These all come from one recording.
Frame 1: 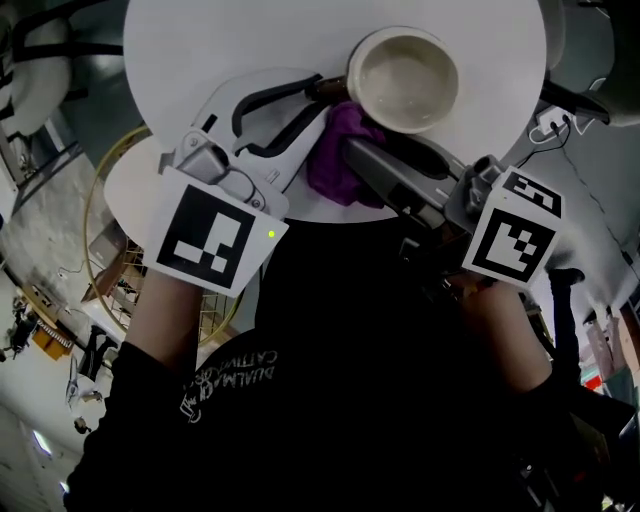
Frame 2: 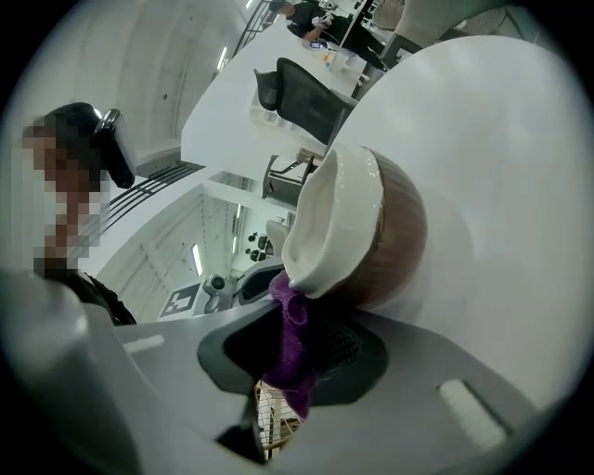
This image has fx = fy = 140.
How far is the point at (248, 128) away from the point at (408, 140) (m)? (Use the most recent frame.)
3.29
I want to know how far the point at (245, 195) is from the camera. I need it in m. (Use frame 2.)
2.61
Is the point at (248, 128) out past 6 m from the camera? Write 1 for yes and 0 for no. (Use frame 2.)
0
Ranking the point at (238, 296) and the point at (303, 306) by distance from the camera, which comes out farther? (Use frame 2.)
point at (238, 296)
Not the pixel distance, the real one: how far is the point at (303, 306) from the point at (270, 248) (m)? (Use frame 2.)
3.28
